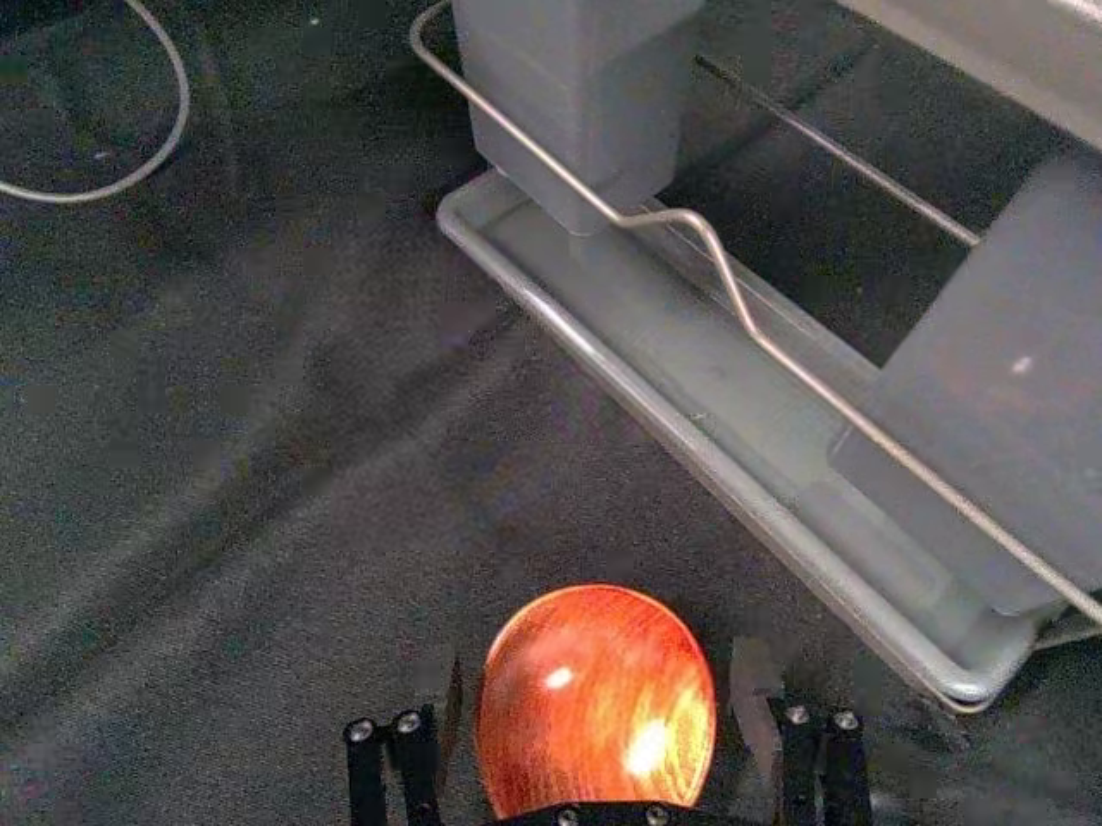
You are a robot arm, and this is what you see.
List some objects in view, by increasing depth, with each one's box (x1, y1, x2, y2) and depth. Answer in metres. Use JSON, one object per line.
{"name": "gray dish rack", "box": [412, 2, 1102, 714], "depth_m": 0.221}
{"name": "white cable", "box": [0, 0, 191, 205], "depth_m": 0.283}

